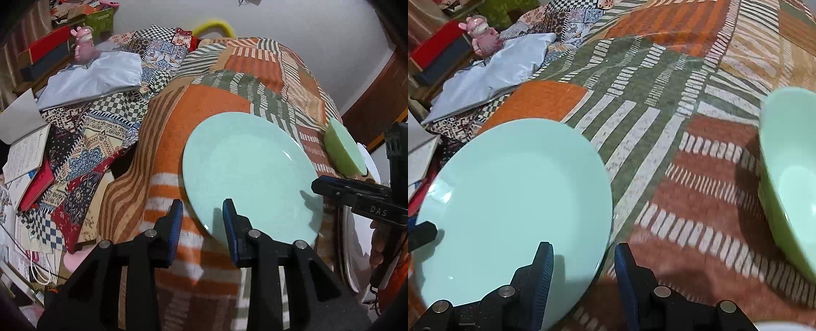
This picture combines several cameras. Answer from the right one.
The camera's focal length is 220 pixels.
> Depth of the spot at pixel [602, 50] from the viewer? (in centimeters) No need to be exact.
26 centimeters.
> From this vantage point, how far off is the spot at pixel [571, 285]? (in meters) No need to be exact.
0.11 meters.
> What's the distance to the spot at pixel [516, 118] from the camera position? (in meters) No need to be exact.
0.22 meters.
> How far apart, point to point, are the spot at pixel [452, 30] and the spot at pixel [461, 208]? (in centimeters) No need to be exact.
95 centimeters.
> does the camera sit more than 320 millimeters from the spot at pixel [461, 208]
No.
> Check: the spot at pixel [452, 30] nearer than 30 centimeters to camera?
No.
